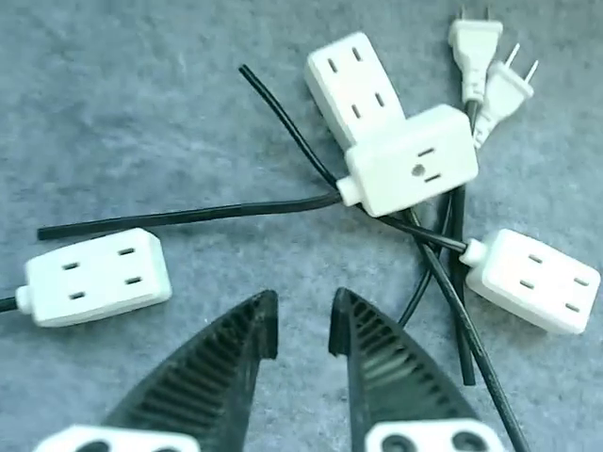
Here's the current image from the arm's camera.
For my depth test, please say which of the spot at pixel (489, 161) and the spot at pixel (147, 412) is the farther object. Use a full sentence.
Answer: Depth comparison of the spot at pixel (489, 161) and the spot at pixel (147, 412): the farther is the spot at pixel (489, 161).
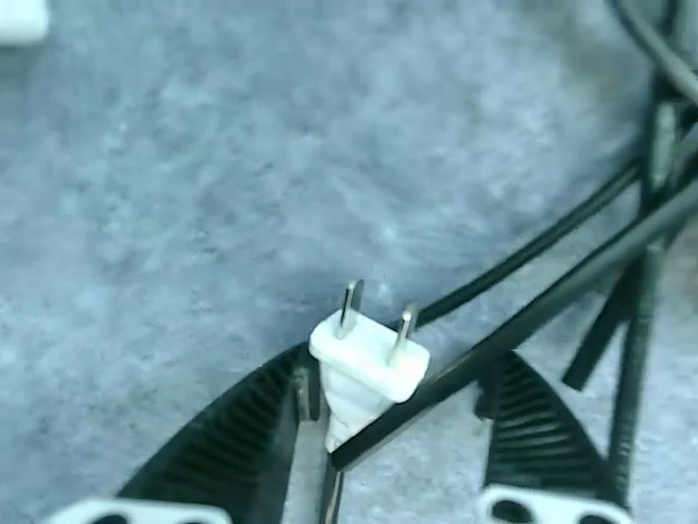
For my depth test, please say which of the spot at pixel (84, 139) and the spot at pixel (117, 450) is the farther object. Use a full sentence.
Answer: Depth comparison of the spot at pixel (84, 139) and the spot at pixel (117, 450): the farther is the spot at pixel (117, 450).
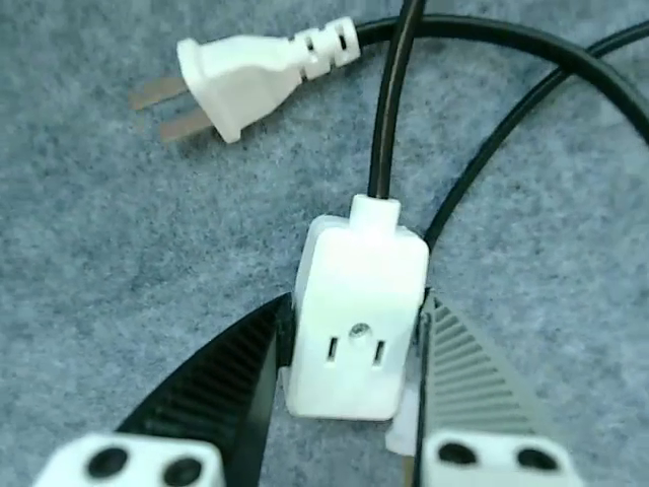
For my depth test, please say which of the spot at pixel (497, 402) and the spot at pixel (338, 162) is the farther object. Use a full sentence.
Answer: Depth comparison of the spot at pixel (497, 402) and the spot at pixel (338, 162): the farther is the spot at pixel (338, 162).
